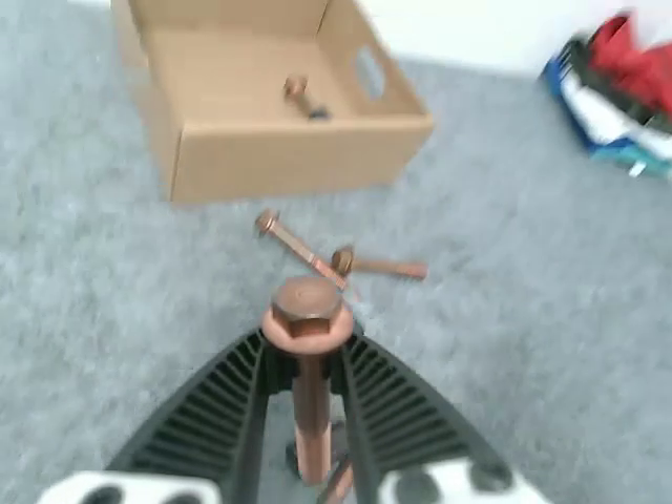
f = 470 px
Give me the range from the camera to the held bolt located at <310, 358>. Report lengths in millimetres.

It's about 113 mm away.

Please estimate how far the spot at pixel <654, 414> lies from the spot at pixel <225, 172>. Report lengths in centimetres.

About 38 cm apart.

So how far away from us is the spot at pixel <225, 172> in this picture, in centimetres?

29 cm from the camera.

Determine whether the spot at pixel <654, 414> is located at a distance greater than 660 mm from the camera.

no

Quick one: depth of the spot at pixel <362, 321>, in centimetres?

That's 32 cm.

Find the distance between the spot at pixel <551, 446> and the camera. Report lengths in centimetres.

The spot at pixel <551, 446> sits about 32 cm away.

